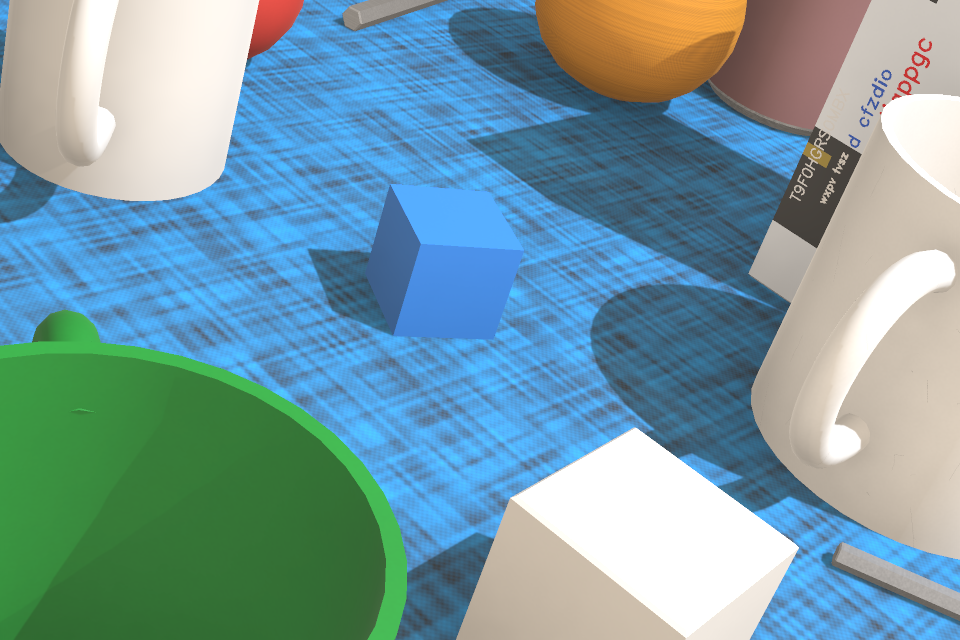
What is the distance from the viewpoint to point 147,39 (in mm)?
375

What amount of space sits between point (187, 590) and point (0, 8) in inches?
11.79

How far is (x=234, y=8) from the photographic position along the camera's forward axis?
38.6cm

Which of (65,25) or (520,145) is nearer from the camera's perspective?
(65,25)

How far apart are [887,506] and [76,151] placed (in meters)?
0.22

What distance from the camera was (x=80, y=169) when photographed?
1.295 feet

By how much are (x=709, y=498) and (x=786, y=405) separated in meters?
0.10

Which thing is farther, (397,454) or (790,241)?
(790,241)

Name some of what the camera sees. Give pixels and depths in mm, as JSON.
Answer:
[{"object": "block", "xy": [442, 262], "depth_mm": 373}]

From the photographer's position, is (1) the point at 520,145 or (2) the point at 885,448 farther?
(1) the point at 520,145

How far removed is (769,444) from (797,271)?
0.09 m

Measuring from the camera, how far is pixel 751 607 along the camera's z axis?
283 millimetres

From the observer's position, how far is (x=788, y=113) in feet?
1.88

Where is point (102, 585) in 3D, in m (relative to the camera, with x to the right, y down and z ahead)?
(-0.064, 0.045, 0.244)

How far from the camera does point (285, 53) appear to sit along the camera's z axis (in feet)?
1.68

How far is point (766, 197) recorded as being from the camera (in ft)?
1.72

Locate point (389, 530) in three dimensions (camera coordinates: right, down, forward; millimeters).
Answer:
(-13, 30, 202)

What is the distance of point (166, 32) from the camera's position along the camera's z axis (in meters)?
0.38
